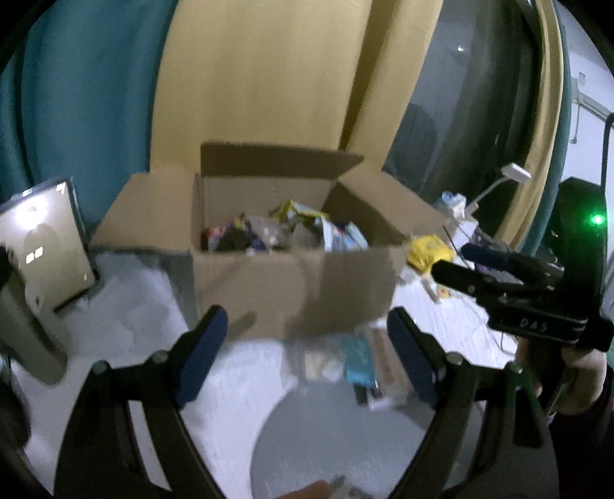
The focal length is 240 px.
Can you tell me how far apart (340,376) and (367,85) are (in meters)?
0.45

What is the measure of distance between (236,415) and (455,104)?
106.1 centimetres

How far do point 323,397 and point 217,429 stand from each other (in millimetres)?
123

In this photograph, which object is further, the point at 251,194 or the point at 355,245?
the point at 251,194

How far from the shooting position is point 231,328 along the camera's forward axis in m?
0.23

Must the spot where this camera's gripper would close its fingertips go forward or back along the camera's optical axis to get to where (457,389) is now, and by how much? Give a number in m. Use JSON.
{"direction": "back", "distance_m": 0.077}

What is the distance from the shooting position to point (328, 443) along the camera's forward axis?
179 mm

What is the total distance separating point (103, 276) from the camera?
268 millimetres

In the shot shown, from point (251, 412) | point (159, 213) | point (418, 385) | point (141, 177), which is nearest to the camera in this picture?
point (418, 385)

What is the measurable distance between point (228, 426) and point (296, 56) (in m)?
0.48

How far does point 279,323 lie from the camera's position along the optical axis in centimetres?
24.9

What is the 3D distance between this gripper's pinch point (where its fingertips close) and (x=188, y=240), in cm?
14.0

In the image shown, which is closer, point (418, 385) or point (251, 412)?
point (418, 385)

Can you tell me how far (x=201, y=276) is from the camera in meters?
0.19

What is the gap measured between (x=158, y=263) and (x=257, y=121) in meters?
0.28

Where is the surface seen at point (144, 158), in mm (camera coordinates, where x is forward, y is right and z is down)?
(300, -265, -150)

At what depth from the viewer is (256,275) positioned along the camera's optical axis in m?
0.21

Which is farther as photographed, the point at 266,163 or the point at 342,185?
the point at 342,185

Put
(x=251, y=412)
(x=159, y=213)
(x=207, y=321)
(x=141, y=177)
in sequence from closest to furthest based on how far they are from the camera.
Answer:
(x=207, y=321) → (x=251, y=412) → (x=159, y=213) → (x=141, y=177)

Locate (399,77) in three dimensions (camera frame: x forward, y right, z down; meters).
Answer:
(0.310, 0.167, -0.304)

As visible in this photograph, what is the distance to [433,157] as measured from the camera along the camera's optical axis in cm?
80.0

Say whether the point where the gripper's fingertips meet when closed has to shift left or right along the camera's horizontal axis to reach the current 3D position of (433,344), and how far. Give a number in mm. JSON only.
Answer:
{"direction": "right", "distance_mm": 51}

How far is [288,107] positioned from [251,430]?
1.437 ft

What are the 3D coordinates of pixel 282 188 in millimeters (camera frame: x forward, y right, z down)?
(433, -43, -115)

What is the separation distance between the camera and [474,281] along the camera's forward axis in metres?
0.13

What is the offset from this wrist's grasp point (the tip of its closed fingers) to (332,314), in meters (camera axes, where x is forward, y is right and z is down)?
(0.145, 0.033, 0.045)

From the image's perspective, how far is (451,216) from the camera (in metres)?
0.50
